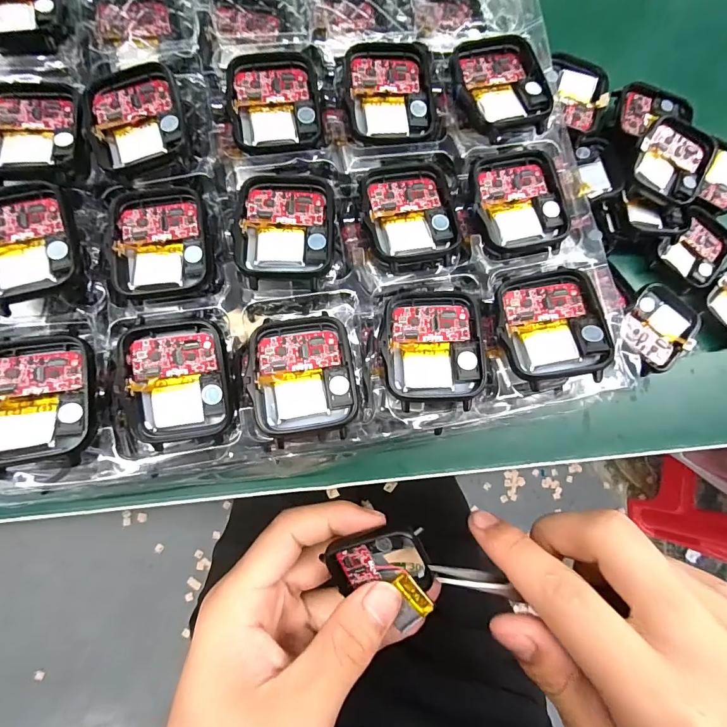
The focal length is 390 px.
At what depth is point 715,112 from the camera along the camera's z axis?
0.809 ft

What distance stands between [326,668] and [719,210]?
311 millimetres

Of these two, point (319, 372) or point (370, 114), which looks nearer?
point (319, 372)

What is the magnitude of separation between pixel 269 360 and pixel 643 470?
1.130 metres

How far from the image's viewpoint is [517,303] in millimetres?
156

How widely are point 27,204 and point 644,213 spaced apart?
28.8cm

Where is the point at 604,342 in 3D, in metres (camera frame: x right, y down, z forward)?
(0.089, -0.008, 0.143)

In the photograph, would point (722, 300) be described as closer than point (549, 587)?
No

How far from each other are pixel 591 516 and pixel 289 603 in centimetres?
13.8

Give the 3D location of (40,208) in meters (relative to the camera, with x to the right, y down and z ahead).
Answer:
(-0.123, -0.059, 0.147)

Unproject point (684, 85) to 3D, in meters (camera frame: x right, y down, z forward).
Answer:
(0.204, -0.177, 0.246)

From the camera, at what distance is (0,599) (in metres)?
0.777

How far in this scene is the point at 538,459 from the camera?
0.678 feet

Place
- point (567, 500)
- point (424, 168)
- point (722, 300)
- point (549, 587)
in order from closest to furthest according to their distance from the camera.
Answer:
point (549, 587), point (424, 168), point (722, 300), point (567, 500)

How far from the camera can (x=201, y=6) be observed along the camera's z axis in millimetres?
172

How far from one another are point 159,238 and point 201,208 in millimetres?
20

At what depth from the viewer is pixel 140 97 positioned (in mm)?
156

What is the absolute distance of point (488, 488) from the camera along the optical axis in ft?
2.967

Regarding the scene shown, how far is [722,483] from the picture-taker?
2.680 ft

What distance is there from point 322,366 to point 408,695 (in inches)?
11.47

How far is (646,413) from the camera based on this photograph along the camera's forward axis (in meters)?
0.215

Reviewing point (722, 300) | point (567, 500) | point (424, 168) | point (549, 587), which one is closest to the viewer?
point (549, 587)
